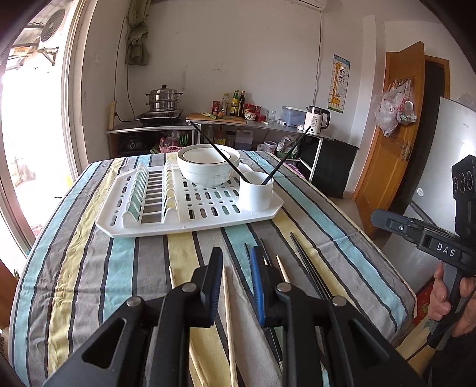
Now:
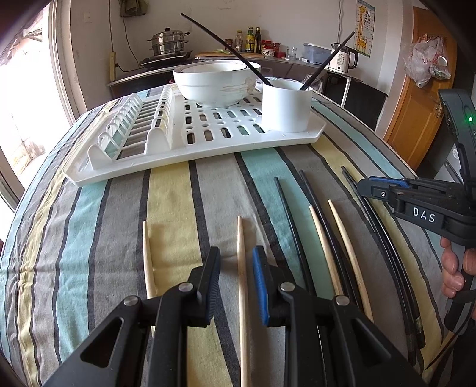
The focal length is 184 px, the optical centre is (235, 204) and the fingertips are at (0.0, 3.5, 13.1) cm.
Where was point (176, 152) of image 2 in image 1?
[184, 225]
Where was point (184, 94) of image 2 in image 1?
[185, 176]
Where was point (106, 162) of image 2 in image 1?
[135, 225]
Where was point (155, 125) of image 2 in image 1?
[167, 201]
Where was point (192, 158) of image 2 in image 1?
[194, 230]
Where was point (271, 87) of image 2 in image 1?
[244, 182]
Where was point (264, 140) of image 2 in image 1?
[239, 219]
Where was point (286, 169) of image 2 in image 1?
[251, 238]
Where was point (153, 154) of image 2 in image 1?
[168, 224]
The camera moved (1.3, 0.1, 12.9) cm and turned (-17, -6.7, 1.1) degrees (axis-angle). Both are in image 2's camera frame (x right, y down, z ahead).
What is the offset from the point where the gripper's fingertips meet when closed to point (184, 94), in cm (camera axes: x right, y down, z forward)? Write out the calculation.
In image 1: (185, 176)
Lens distortion: too large to triangulate
Estimated depth ≈ 26.0 cm
Right of the camera ≈ -8.5 cm
Down from the camera ≈ -18.6 cm
Offset = (right, down, depth) - fingertips = (-8.5, -18.6, 26.0) - (0.0, 3.5, 13.1) = (-8.5, -22.1, 12.9) cm
Between the fingers? no
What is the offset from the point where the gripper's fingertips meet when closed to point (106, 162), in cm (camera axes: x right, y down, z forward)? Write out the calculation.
In image 1: (135, 225)
Lens distortion: too large to triangulate
Estimated depth ≈ 17.8 cm
Right of the camera ≈ -15.6 cm
Down from the camera ≈ -5.1 cm
Offset = (right, down, depth) - fingertips = (-15.6, -5.1, 17.8) - (0.0, 3.5, 13.1) = (-15.6, -8.6, 4.7) cm
Between the fingers? no
